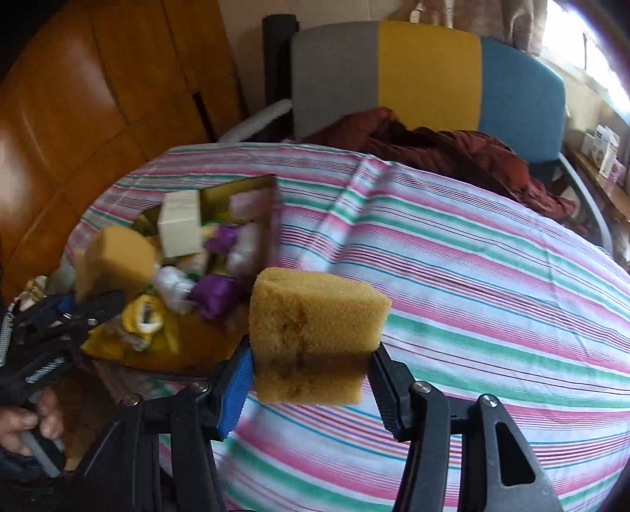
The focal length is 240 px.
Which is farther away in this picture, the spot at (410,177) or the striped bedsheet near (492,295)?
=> The spot at (410,177) lies farther out.
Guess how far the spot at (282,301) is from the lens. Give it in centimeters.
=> Close to 9.9 cm.
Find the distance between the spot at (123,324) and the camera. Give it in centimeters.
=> Its depth is about 21.2 cm.
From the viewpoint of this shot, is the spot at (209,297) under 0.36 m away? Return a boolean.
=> True
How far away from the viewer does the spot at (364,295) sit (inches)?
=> Estimated at 4.0 in.
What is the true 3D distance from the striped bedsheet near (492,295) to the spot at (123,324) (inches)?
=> Looks like 16.9 in.
